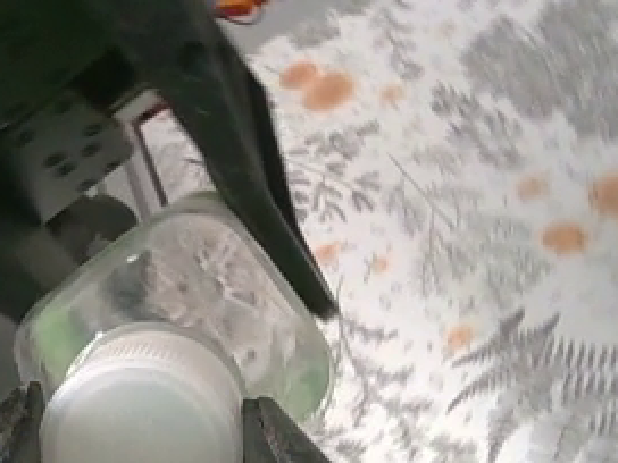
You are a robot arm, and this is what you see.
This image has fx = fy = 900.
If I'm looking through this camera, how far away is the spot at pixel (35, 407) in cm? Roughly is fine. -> 13 centimetres
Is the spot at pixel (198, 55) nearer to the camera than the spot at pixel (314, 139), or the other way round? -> The spot at pixel (198, 55)
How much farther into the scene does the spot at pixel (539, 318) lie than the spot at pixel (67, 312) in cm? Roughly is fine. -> 33 centimetres
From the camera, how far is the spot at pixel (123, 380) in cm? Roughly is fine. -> 13 centimetres
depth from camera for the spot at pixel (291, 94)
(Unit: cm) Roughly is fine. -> 72 centimetres
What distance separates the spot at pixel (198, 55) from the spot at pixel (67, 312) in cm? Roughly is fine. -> 7 centimetres
